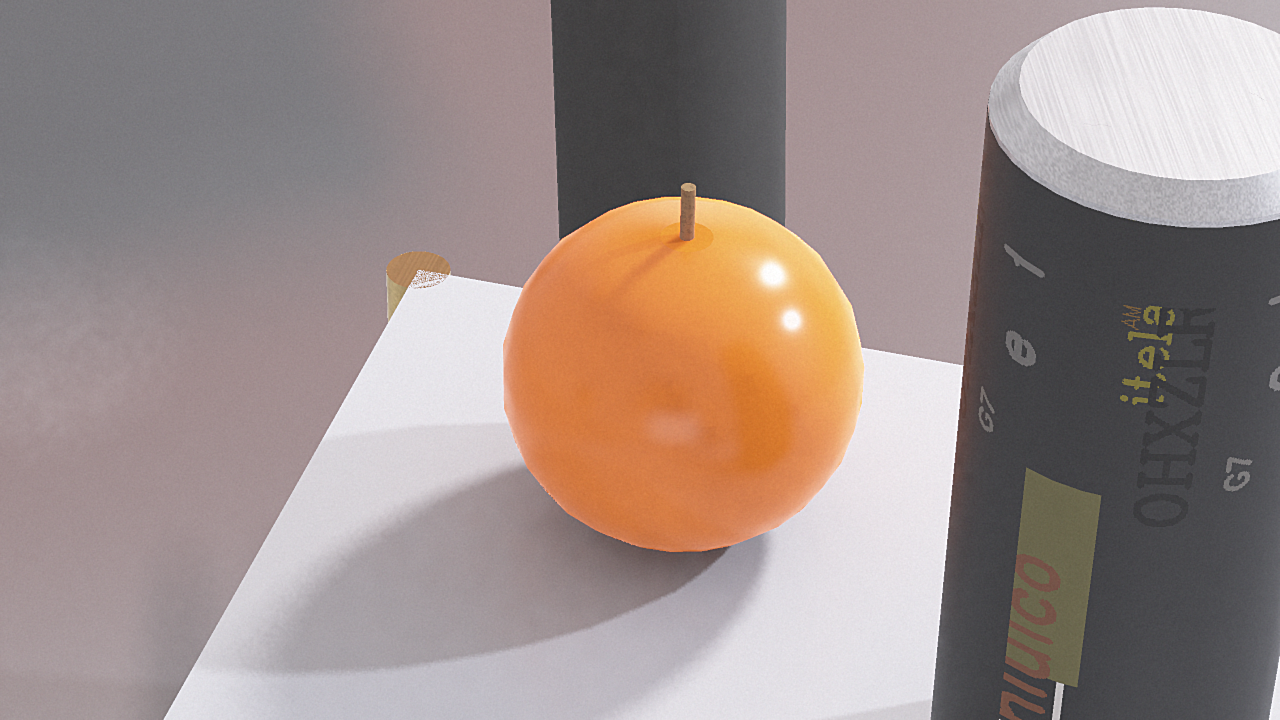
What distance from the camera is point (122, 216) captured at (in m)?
1.532

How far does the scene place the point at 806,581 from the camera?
60.6 centimetres

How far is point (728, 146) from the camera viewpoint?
1.060m

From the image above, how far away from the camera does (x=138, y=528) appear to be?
1.360m

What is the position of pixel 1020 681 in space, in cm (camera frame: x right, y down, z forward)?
(5.7, 4.9, 52.4)

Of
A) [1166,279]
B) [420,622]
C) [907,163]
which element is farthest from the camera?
[907,163]

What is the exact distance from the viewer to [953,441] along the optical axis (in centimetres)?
63.9

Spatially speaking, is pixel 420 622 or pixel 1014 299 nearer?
pixel 1014 299

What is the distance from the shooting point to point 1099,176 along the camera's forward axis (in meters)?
0.471

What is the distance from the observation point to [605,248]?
1.931 ft

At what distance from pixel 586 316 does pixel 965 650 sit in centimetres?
9.2

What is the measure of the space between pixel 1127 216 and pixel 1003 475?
5.4cm

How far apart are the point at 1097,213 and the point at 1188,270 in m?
0.015

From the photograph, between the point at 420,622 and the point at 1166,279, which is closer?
the point at 1166,279

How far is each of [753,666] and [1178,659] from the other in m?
0.095

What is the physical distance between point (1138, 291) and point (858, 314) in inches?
39.71

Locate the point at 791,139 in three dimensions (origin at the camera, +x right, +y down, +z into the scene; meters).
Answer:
(0.069, -0.101, 1.592)

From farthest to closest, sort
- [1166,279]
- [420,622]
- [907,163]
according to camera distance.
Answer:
[907,163]
[420,622]
[1166,279]

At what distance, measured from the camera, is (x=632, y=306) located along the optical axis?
0.578 meters

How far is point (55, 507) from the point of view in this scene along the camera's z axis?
4.494ft

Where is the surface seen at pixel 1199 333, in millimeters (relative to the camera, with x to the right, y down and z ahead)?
(77, -4, 478)

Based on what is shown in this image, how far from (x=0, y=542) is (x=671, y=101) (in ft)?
1.401

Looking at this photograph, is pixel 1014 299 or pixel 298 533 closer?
pixel 1014 299
